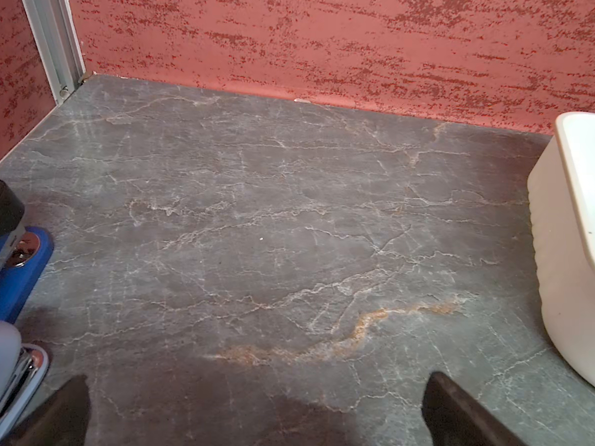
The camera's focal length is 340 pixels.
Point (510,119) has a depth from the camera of 47 cm.
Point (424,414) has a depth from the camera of 10 cm.
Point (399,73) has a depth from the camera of 42 cm.
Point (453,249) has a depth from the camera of 29 cm.
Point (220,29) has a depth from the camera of 38 cm.
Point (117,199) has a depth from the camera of 26 cm.
